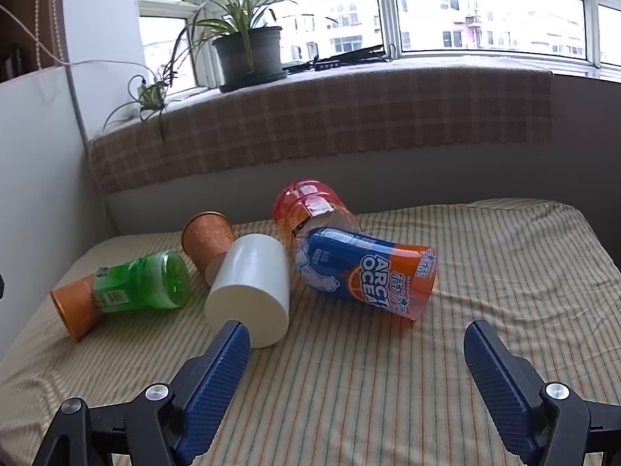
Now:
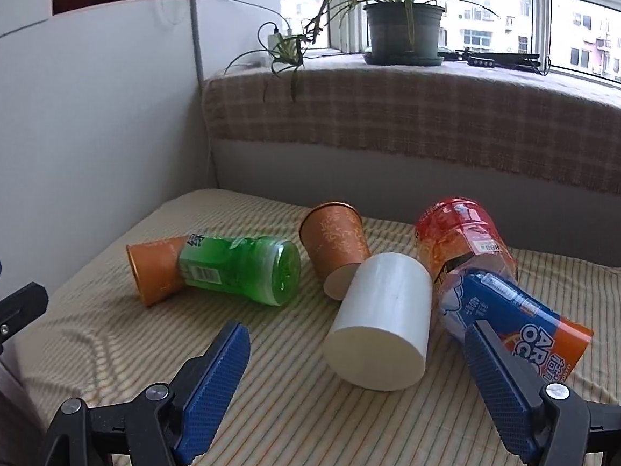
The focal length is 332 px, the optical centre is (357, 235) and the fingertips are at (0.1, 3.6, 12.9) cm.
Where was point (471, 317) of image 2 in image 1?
[319, 266]
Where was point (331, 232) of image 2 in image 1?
[202, 235]
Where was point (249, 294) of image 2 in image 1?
[151, 304]
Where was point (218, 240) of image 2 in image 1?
[119, 267]
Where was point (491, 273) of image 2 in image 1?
[329, 228]
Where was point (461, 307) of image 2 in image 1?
[309, 260]
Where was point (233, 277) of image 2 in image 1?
[136, 293]
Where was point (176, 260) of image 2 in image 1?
[90, 293]
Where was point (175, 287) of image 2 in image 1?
[95, 317]
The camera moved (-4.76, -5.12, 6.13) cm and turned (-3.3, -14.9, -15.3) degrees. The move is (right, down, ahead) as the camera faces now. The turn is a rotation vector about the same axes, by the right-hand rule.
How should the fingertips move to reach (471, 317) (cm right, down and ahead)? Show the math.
Match in image 1: (319, 266)
Lens distortion: too large to triangulate
Estimated depth ≈ 23.5 cm
Right of the camera ≈ 8.6 cm
Down from the camera ≈ 6.2 cm
Offset = (right, down, depth) - fingertips = (8.6, 6.2, 23.5) - (0.1, 3.6, 12.9) = (8.5, 2.6, 10.6) cm
Between the fingers? no
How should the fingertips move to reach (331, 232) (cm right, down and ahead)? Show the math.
Match in image 1: (202, 235)
Lens distortion: too large to triangulate
Estimated depth ≈ 31.6 cm
Right of the camera = (x - centre x) * depth / focal length = (331 - 357) * 31.6 / 332 = -2.5 cm
Down from the camera = (y - centre y) * depth / focal length = (232 - 235) * 31.6 / 332 = -0.3 cm
Offset = (right, down, depth) - fingertips = (-2.5, -0.3, 31.6) - (0.1, 3.6, 12.9) = (-2.6, -3.9, 18.7) cm
Between the fingers? no
